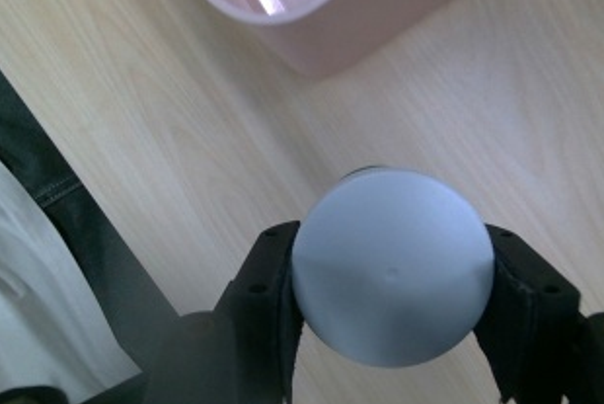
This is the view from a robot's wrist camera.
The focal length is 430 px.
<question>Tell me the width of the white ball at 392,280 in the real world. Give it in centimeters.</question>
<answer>Around 4.1 cm across.</answer>
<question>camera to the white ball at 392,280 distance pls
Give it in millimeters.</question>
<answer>About 84 mm from the camera.</answer>
